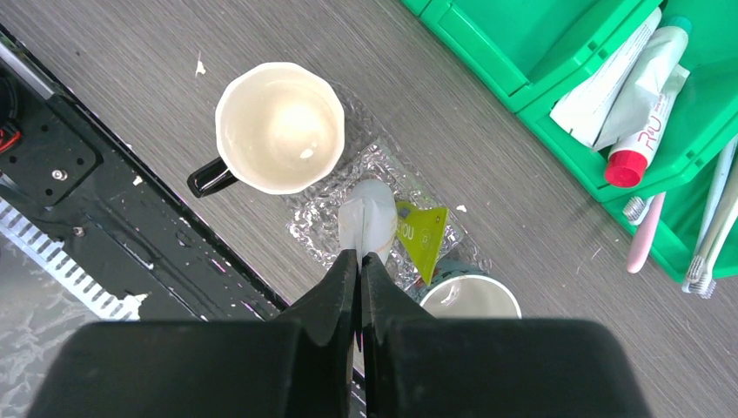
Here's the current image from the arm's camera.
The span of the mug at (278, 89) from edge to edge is 8.2 cm.
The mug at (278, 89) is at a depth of 24.4 cm.
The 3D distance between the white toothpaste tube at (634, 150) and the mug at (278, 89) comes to 28.8 cm.
